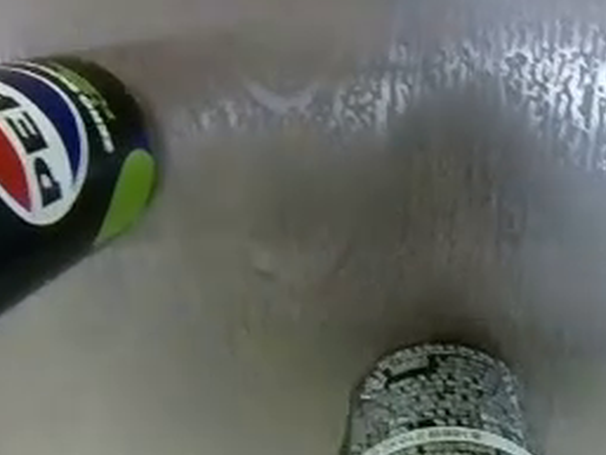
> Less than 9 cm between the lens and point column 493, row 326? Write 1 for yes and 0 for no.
0
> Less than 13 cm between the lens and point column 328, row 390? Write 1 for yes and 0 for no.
0
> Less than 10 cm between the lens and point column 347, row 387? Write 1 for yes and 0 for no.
0
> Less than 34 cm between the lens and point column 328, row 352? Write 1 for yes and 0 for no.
1
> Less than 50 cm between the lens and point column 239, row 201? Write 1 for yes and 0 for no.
1
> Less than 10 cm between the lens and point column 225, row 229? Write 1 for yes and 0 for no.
0
